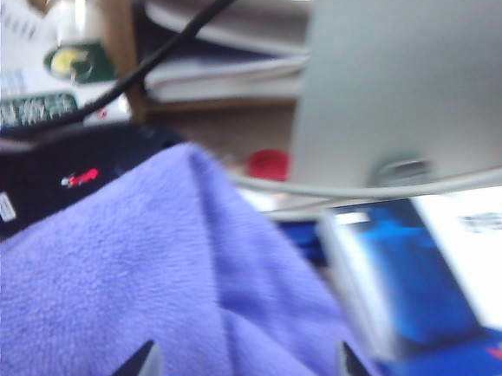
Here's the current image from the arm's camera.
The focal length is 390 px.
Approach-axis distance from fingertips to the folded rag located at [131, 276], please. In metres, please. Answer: ~0.047 metres
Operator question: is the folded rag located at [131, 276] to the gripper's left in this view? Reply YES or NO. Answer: YES
